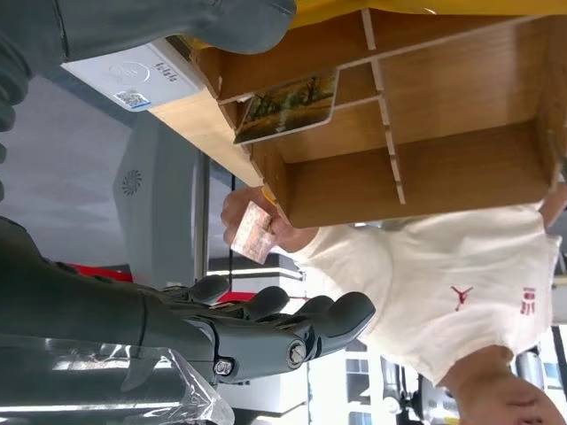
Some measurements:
Give the pixel coordinates of a picture card.
=> <289, 104>
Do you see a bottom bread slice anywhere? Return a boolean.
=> False
How far is the surface at <375, 116> away from the surface at <328, 36>, in m? Roughly is fine.
=> From the surface at <375, 116> to the surface at <328, 36> it is 0.09 m.
